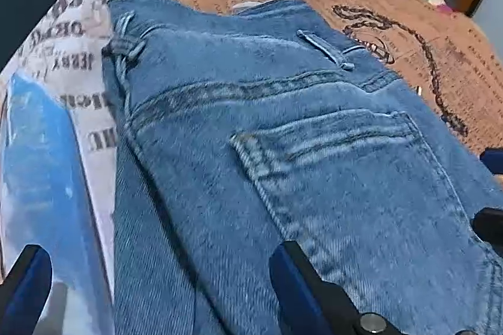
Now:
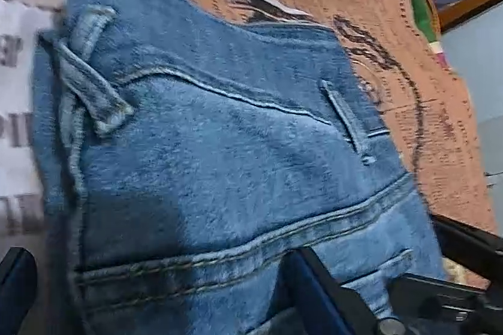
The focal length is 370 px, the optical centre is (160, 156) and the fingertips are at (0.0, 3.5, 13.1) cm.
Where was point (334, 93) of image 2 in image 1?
[310, 35]
